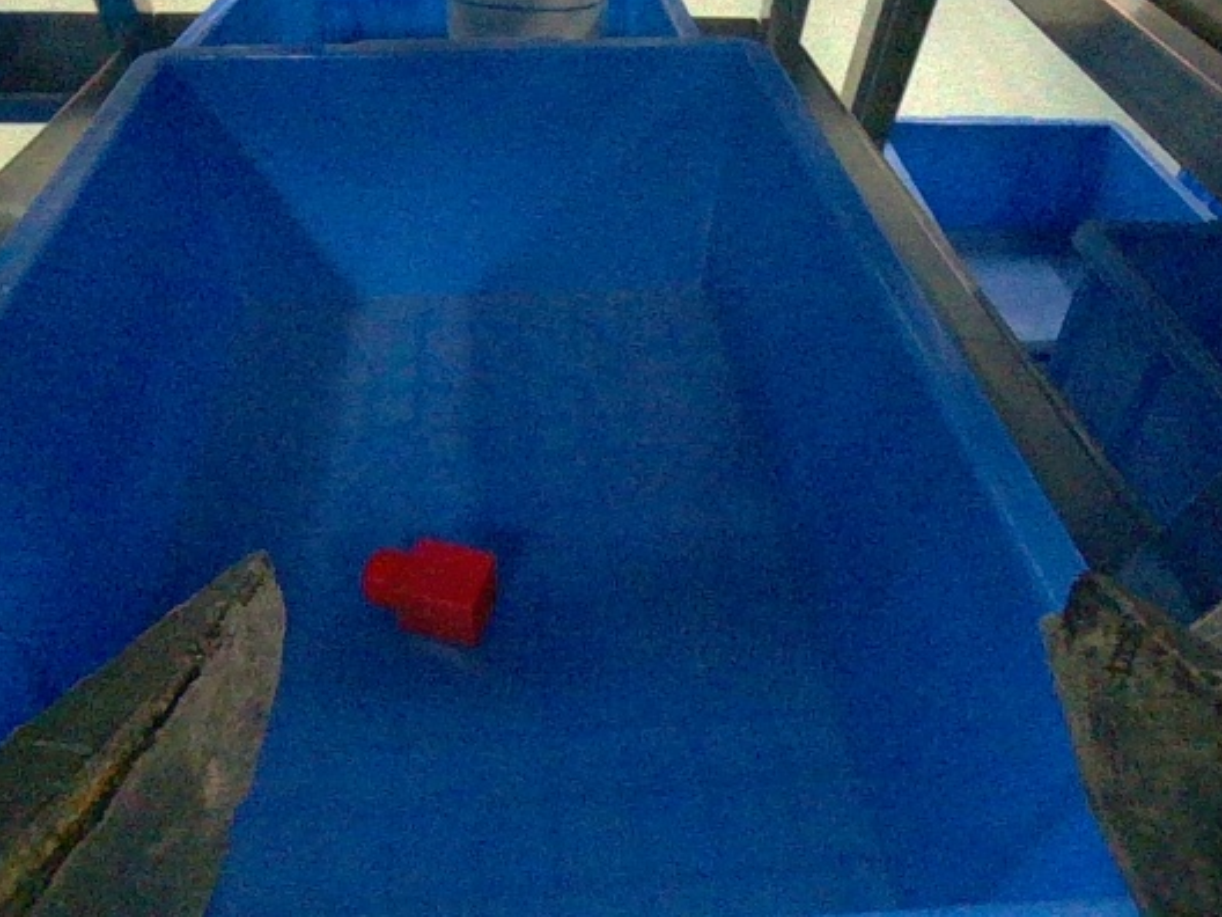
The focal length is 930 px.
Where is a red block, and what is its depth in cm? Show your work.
Location: (433, 589)
Endpoints: (363, 568), (494, 605)
Apparent span = sqrt((494 - 363)**2 + (605 - 568)**2) = 136 px
Physical span ~ 6.2 cm
Depth = focal length * physical span / apparent span = 930 * 6.2 / 136 = 42.4 cm
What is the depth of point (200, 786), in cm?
8.0
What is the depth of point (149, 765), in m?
0.071
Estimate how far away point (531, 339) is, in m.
0.601
